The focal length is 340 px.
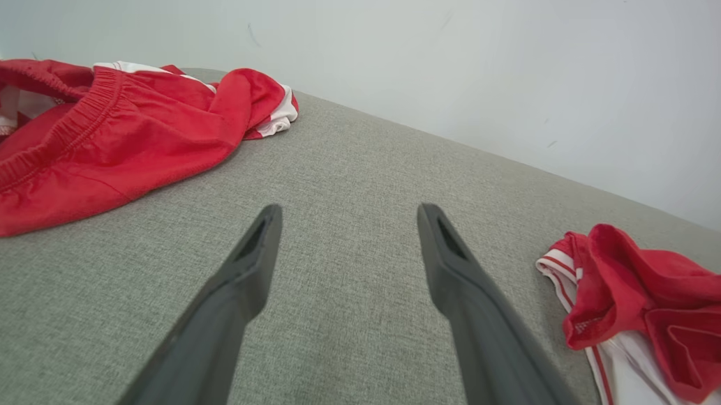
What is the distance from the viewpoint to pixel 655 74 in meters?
0.523

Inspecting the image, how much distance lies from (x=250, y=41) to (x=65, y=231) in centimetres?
48.3

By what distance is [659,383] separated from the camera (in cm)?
17.3

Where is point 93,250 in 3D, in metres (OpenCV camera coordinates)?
(-0.143, 0.026, 0.167)

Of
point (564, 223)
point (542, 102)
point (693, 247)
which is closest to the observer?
point (564, 223)

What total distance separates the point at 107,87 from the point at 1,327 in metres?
0.157

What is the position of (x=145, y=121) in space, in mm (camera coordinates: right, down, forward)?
(-139, -53, 207)

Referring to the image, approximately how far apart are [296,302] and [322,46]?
49.0 centimetres

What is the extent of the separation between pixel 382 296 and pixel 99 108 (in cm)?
21.1

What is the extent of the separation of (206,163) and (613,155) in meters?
0.665

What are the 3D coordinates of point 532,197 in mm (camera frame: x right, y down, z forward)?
(173, -5, 343)

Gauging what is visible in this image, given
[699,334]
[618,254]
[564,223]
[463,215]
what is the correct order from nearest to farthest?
[699,334] → [618,254] → [463,215] → [564,223]

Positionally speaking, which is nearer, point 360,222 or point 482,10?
point 360,222

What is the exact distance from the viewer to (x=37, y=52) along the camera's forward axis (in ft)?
1.943

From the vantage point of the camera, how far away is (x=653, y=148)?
0.579 metres

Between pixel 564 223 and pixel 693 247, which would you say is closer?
pixel 564 223

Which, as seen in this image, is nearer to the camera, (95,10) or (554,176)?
(554,176)

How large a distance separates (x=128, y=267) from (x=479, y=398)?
17.7cm

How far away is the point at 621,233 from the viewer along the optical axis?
0.664 ft

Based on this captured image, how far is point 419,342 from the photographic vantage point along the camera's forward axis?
0.177 metres

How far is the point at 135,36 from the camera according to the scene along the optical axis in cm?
56.6

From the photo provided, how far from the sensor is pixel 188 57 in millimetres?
577

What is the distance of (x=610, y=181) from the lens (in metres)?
0.617
